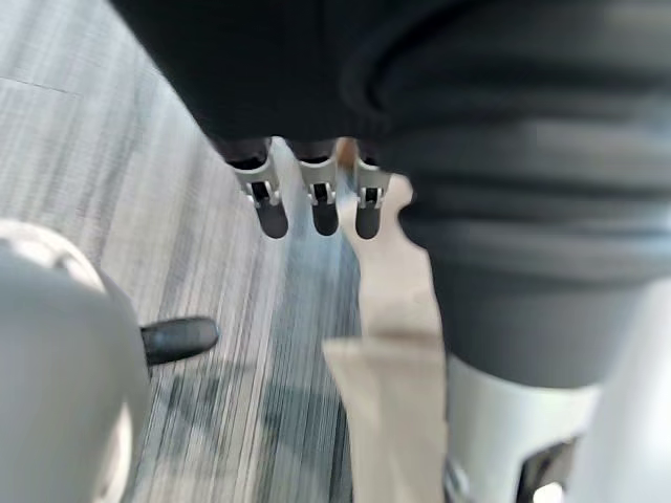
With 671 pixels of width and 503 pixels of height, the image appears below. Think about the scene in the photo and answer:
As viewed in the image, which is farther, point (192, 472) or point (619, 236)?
point (192, 472)

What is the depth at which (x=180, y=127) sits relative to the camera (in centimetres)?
63.6

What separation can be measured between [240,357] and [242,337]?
34 mm

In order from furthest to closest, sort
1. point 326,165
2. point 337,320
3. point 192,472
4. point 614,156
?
point 337,320
point 192,472
point 326,165
point 614,156

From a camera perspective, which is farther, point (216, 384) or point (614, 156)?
point (216, 384)

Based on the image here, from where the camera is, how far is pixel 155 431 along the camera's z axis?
1.599 ft

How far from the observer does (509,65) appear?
0.047 m

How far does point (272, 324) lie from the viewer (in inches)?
23.52

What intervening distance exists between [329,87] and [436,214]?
3.5cm

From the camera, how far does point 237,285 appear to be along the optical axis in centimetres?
59.8

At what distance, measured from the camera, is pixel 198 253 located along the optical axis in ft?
1.933

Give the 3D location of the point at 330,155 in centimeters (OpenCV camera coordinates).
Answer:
(-0.6, -4.6, 13.9)

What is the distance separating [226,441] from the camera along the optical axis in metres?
0.511

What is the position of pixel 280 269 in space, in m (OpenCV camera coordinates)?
(-0.128, 0.017, 0.633)

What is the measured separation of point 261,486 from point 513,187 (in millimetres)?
609

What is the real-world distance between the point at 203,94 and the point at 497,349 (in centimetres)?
8.8

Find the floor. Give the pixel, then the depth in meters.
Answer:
(137, 178), 0.581 meters

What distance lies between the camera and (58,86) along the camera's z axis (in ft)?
1.886
